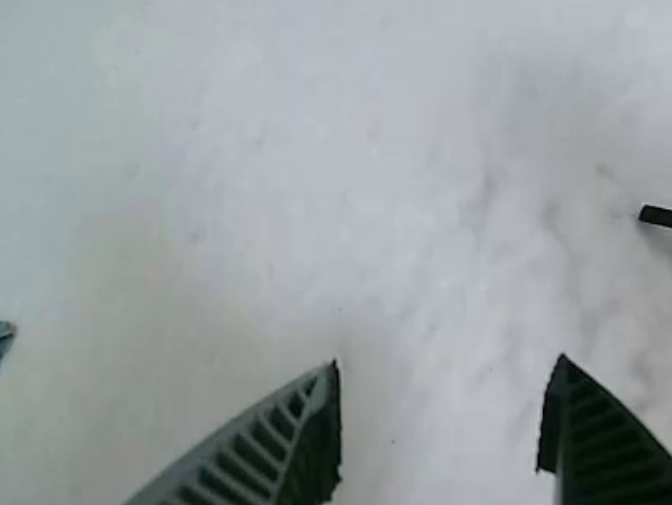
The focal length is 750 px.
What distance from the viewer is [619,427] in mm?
106

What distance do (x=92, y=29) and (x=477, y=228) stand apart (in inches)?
7.04

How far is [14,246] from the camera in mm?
259

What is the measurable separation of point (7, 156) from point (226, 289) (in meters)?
0.106

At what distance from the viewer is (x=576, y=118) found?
0.239 meters

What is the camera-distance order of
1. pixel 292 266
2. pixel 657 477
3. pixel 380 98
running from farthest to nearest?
pixel 380 98, pixel 292 266, pixel 657 477

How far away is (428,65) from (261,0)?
7.7cm

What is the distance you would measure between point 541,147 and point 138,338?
14.0cm

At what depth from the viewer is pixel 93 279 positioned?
0.809 feet

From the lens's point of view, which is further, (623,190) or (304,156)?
(304,156)

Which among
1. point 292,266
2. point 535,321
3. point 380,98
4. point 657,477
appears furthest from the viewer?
point 380,98

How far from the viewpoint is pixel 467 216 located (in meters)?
0.230

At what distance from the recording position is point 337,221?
0.783ft

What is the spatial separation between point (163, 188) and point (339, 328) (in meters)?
0.083

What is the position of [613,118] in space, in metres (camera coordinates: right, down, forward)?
(0.089, -0.043, 0.236)

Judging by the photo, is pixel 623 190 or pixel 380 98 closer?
pixel 623 190

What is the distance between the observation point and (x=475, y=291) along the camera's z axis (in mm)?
218

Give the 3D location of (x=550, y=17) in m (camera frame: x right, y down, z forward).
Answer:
(0.076, -0.084, 0.262)

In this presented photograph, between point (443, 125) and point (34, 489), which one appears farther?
point (443, 125)

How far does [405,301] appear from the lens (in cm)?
22.1

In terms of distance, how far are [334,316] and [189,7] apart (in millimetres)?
150

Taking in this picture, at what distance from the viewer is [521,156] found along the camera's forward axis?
23.6 cm

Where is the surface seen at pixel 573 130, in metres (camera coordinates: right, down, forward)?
(0.077, -0.039, 0.237)
